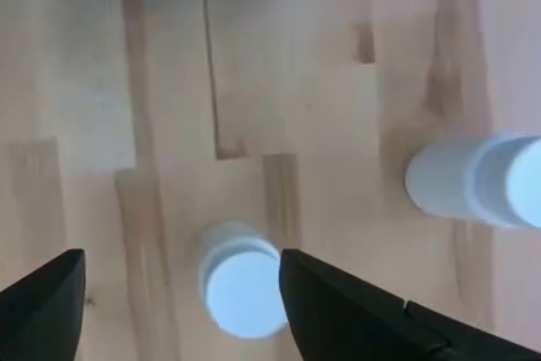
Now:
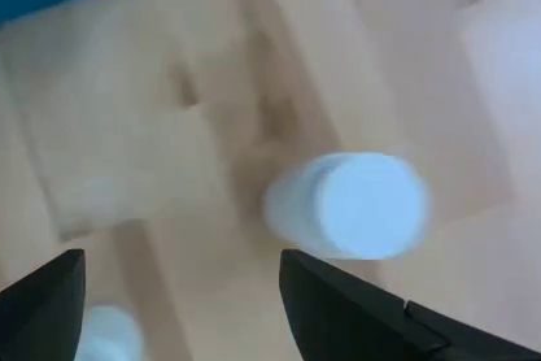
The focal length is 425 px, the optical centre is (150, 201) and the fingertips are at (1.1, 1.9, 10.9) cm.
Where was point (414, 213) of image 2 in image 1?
out of view
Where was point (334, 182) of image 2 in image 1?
[518, 165]
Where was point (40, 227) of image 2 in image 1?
[203, 140]
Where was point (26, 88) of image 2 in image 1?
[219, 12]
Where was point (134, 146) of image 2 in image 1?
[303, 87]
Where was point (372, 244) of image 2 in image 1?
out of view
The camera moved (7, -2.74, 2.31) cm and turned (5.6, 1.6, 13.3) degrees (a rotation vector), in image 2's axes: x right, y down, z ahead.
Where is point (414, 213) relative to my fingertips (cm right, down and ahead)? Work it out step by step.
Match in image 1: out of view, so can't triangulate
Depth by eye: about 13.4 cm
Right of the camera = (x - centre x) * depth / focal length = (414 - 150) * 13.4 / 425 = 8.3 cm
Down from the camera = (y - centre y) * depth / focal length = (213 - 201) * 13.4 / 425 = 0.4 cm
Offset = (right, down, depth) - fingertips = (8.3, 0.4, 13.4) - (1.1, 1.9, 10.9) = (7.2, -1.5, 2.5) cm
Between the fingers? no
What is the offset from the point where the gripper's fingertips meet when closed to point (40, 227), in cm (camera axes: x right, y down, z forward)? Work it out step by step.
Match in image 1: (203, 140)
Lens distortion: small
Without the rotation = (203, 140) rotated by (-5.6, -1.6, -13.3) degrees = (180, 173)
Disparity in x = 180 - 40 = 140 px
Pixels from centre = 180 - 150 = 30 px
Depth = (focal length * move right - pixels from centre * move ahead) / disparity = (425 * 7 - 30 * 2.31) / 140 = (2975 - 69.3) / 140 = 2905.7 / 140 = 20.8 cm
Right of the camera = (x - centre x) * depth / focal length = (40 - 150) * 20.8 / 425 = -5.4 cm
Down from the camera = (y - centre y) * depth / focal length = (227 - 201) * 20.8 / 425 = 1.3 cm
Offset = (right, down, depth) - fingertips = (-5.4, 1.3, 20.8) - (1.1, 1.9, 10.9) = (-6.5, -0.6, 9.9) cm
Between the fingers? no
